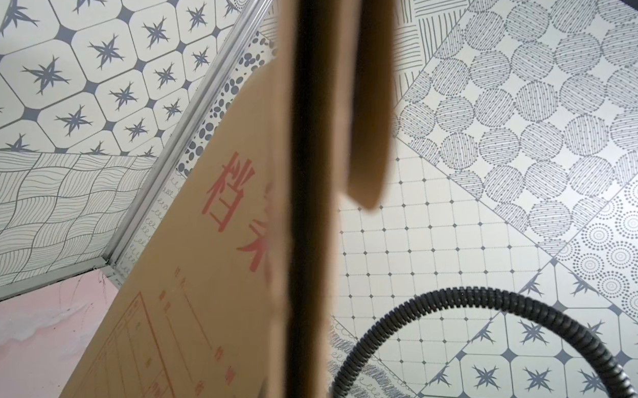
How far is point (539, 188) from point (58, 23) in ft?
2.419

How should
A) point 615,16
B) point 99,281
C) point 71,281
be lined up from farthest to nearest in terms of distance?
point 99,281 > point 71,281 > point 615,16

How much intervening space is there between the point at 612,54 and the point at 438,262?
39.7cm

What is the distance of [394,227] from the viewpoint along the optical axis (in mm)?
668

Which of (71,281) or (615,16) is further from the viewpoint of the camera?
(71,281)

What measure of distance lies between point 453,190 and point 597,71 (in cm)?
26.4

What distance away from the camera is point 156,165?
742 millimetres

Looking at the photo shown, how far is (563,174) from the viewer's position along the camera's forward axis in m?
0.606

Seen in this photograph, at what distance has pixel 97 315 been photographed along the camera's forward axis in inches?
24.82

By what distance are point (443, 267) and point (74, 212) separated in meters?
0.695

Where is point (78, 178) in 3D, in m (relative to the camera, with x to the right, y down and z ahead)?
(-0.426, -0.033, 0.566)

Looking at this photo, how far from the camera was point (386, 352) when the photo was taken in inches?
27.27

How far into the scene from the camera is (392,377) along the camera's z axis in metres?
0.694

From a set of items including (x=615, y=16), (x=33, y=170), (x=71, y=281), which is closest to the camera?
(x=33, y=170)

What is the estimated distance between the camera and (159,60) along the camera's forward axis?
1.869 feet

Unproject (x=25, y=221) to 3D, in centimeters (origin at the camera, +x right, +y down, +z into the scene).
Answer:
(-48.6, 3.5, 51.9)

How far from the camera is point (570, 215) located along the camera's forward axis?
24.00 inches

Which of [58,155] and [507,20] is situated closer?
[58,155]

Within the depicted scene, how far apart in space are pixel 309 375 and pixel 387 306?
63.6 cm

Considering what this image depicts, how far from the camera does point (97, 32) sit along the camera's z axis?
0.439 metres

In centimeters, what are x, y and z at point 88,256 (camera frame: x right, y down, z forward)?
(-53.1, 12.5, 73.5)

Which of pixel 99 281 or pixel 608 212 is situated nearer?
pixel 608 212

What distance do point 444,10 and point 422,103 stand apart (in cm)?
14.9
